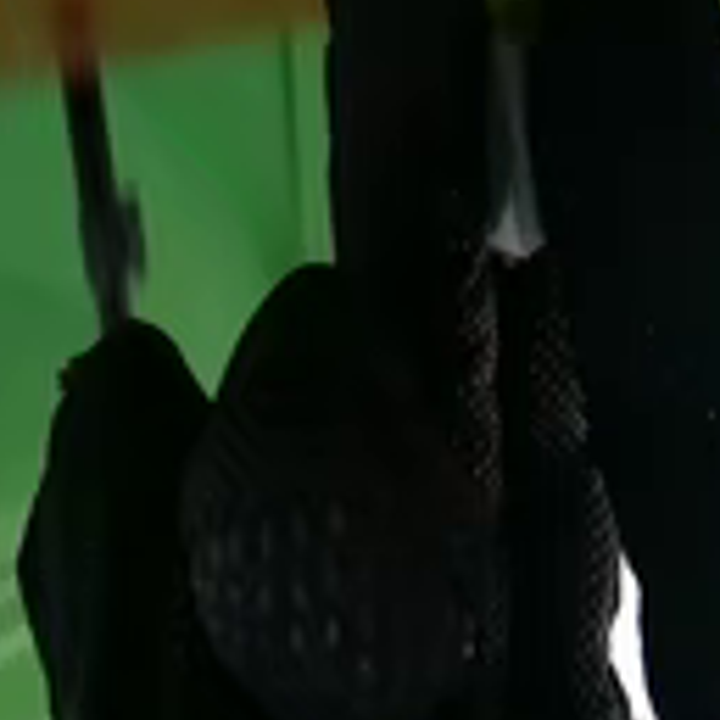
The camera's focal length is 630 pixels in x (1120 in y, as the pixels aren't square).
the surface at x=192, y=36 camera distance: 37.1 centimetres
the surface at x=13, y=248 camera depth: 107.0 centimetres
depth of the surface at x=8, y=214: 106.5 centimetres
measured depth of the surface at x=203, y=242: 125.6 centimetres
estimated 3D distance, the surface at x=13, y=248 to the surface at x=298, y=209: 56.5 centimetres
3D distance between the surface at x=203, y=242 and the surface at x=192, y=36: 91.0 centimetres
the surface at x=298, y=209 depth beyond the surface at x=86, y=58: 104.7 centimetres
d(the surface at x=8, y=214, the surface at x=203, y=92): 38.4 centimetres
